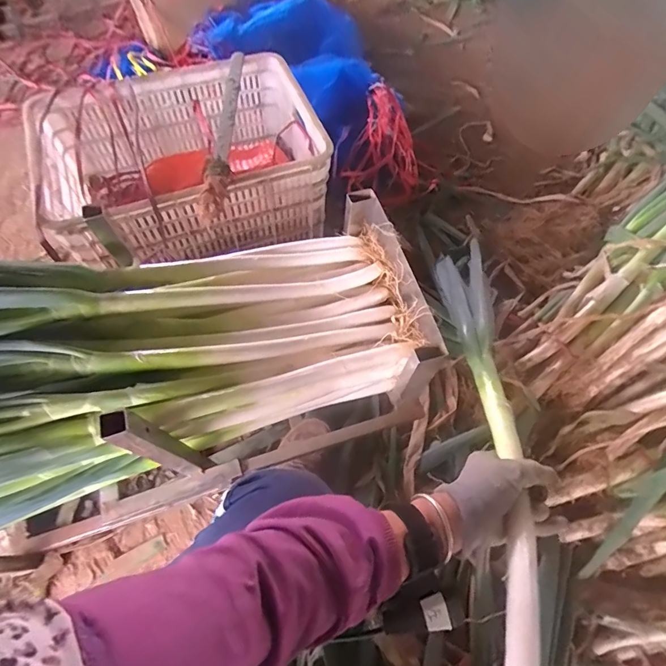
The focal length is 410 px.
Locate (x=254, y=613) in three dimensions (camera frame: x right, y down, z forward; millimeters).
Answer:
(-48, 171, 252)

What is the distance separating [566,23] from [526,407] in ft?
5.504

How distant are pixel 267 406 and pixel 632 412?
59.5cm

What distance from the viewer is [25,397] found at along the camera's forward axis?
416mm

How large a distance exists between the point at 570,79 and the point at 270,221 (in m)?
1.317

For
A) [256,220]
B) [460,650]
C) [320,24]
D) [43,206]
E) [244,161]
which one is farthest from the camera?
[320,24]

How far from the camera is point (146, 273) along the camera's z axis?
0.545 metres

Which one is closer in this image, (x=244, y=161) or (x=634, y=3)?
(x=244, y=161)

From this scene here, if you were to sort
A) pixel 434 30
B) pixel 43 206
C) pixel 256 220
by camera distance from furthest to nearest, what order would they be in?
pixel 434 30
pixel 256 220
pixel 43 206

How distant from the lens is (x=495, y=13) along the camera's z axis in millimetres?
1538

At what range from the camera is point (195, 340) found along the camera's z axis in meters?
0.534

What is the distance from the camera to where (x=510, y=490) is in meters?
0.394

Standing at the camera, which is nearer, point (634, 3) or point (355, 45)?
point (355, 45)

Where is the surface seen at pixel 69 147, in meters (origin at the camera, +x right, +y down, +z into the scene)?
(-0.524, -0.369, 0.821)

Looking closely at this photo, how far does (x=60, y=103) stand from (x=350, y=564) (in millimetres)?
893

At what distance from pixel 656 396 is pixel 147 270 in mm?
797

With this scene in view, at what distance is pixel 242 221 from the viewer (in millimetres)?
827

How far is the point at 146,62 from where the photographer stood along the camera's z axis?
1.207 meters

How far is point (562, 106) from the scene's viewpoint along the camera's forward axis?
1.389 m

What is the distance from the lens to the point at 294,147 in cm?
99.8

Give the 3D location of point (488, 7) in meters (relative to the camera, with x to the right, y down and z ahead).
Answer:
(0.577, -1.208, 1.533)

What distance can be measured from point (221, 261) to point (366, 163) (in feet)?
2.115

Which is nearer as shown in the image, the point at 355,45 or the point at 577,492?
the point at 577,492
